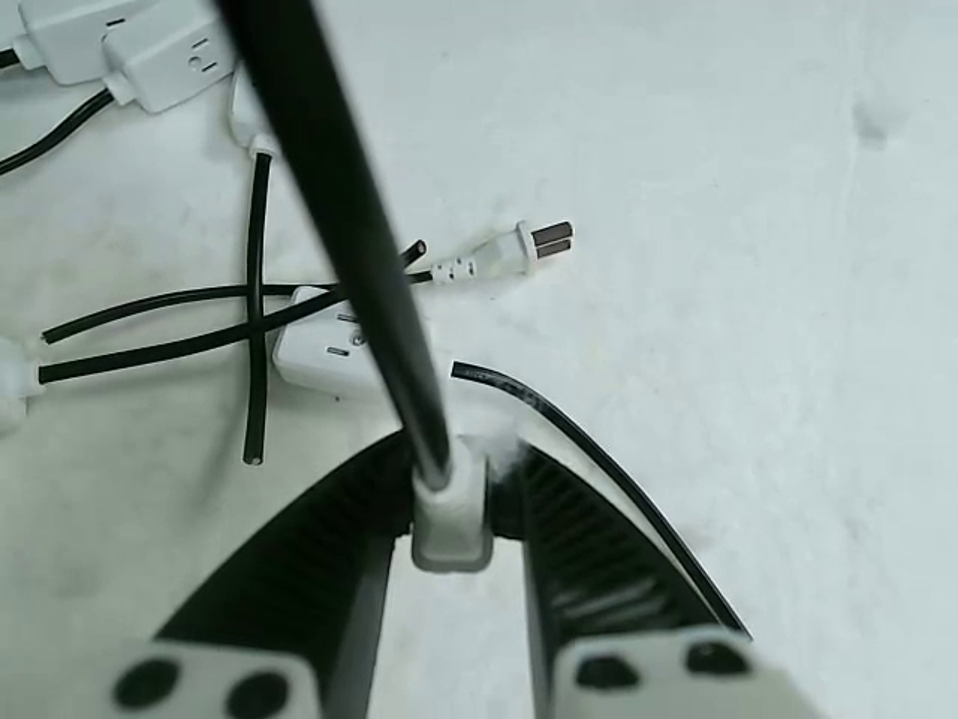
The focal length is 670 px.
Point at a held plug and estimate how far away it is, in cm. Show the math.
Pixel: (448, 525)
Opposite edges: (413, 505), (485, 505)
Apparent span = 485 - 413 = 72 px
Physical span ~ 1.3 cm
Distance from the camera = focal length * physical span / apparent span = 670 * 1.3 / 72 = 12.1 cm
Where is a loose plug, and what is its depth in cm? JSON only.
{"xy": [515, 250], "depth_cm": 23.9}
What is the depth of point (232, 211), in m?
0.246
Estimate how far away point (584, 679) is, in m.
0.075
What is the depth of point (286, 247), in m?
0.243
